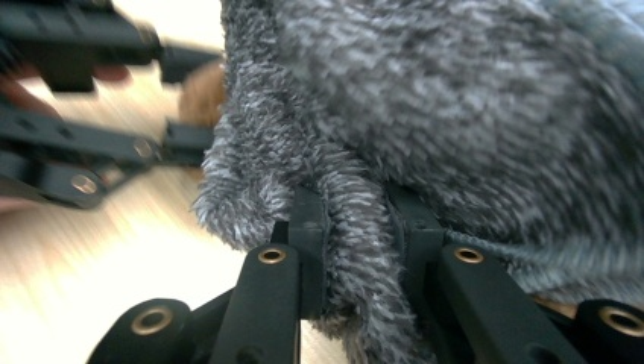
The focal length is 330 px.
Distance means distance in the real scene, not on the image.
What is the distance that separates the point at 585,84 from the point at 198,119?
0.131m

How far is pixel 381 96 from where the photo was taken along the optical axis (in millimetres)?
102

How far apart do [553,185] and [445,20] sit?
45 millimetres

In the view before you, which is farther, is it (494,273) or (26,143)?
(26,143)

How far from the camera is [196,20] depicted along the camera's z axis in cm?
21.2

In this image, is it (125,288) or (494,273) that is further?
(125,288)

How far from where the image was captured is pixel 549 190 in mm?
75

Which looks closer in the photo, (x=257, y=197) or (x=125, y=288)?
(x=257, y=197)

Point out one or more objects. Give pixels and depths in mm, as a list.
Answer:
- grey fuzzy garment (457,99): 93 mm

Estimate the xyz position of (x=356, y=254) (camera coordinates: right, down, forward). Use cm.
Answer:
(0.9, 1.8, 8.1)

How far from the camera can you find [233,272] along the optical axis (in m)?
0.161

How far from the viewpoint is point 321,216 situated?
0.081 meters

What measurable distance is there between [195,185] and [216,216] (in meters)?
0.077

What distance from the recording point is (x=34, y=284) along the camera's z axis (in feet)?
0.538

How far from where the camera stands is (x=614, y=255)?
2.86 inches

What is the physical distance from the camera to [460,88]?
8.8 cm

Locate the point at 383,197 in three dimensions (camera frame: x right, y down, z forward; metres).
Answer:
(0.017, 0.004, 0.088)

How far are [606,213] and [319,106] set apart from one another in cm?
7.1
